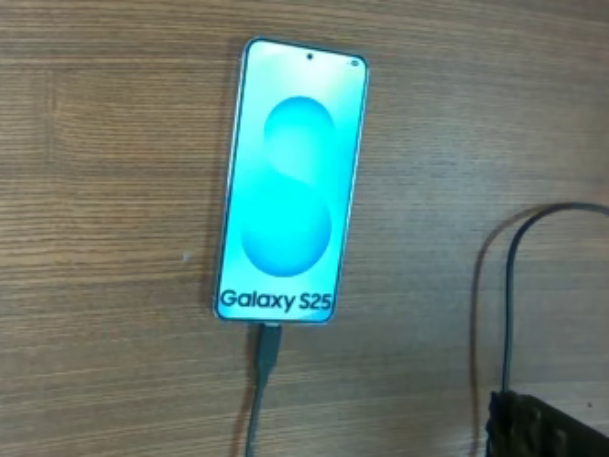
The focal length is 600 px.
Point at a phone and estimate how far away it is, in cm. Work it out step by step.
Location: (303, 81)
Opposite edges: (271, 321), (308, 47)
Size in pixels = sqrt((308 - 271)^2 + (321 - 47)^2) = 276 px
Real size: about 14.5 cm
Distance from the camera = focal length * real size / size in pixels = 600 * 14.5 / 276 = 31.5 cm
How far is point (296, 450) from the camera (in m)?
0.35
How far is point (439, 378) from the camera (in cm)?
37.0
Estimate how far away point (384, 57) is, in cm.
32.9
